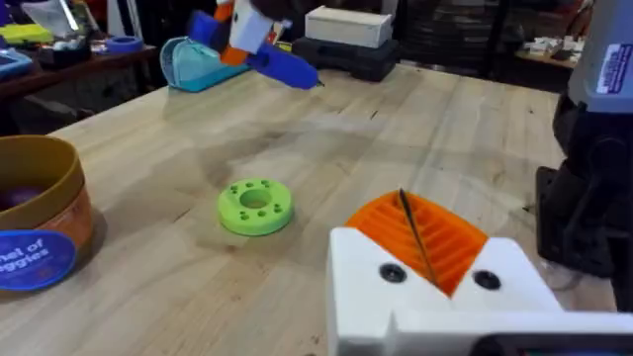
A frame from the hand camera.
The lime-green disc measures 3.3 in across.
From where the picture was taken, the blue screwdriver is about 19.1 in away.
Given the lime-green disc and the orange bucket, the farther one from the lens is the lime-green disc.
